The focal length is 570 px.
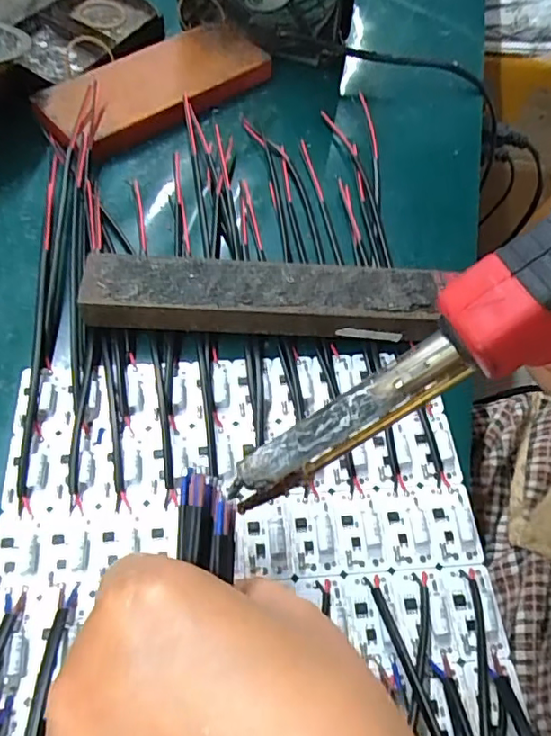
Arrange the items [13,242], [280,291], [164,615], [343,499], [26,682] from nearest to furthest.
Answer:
[164,615] < [26,682] < [343,499] < [280,291] < [13,242]

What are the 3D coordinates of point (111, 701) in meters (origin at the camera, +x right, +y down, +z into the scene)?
(-0.035, 0.072, 0.119)

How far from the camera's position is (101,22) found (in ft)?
1.381

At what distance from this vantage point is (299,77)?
0.411 m

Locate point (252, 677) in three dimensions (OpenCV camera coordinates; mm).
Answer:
(-5, 66, 119)

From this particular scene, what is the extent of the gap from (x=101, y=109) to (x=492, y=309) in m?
0.293

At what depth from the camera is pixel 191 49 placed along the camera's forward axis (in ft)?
1.269

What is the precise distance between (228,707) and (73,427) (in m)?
0.166

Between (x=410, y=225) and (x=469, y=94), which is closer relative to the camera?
(x=410, y=225)

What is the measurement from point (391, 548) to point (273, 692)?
0.125 metres

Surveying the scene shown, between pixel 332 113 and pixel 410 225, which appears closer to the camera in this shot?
pixel 410 225

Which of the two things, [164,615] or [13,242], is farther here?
[13,242]

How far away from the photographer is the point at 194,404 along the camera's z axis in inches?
10.31

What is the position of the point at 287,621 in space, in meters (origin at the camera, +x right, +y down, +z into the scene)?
(0.003, 0.065, 0.143)

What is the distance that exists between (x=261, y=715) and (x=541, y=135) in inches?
44.21

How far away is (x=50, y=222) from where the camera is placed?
31.9 cm

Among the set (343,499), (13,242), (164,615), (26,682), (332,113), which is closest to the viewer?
(164,615)

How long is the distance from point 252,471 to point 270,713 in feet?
0.289

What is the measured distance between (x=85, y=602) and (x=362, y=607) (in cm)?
10.7

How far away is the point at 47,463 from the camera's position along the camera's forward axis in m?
0.242

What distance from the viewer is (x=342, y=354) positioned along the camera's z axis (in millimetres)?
282

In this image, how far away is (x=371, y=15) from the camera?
0.455 m

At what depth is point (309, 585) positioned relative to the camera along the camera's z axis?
0.733 ft
